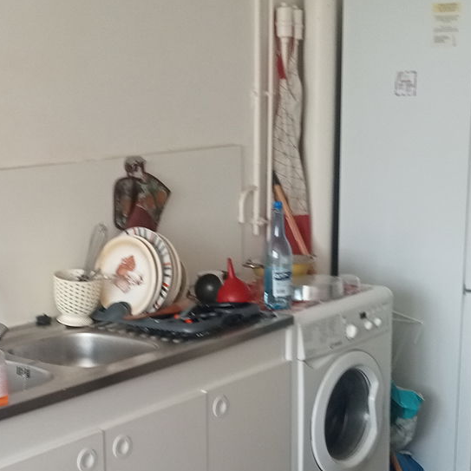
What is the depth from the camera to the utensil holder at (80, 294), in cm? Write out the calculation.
Edges: (77, 268), (77, 327)
Actual size across the line of sight ≈ 17.3 cm
Size in the image = 327 - 268 = 59 px
Focal length ≈ 1120 px
Depth = focal length * actual size / size in the image = 1120 * 17.3 / 59 = 328.4 cm
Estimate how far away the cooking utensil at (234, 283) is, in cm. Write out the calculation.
Edges: (230, 259), (230, 304)
Actual size across the line of sight ≈ 13.5 cm
Size in the image = 304 - 259 = 45 px
Depth = focal length * actual size / size in the image = 1120 * 13.5 / 45 = 336.0 cm
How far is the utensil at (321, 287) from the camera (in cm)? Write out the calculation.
Edges: (292, 289), (344, 290)
Actual size across the line of sight ≈ 16.6 cm
Size in the image = sqrt((344 - 292)^2 + (290 - 289)^2) = 52 px
Depth = focal length * actual size / size in the image = 1120 * 16.6 / 52 = 357.5 cm
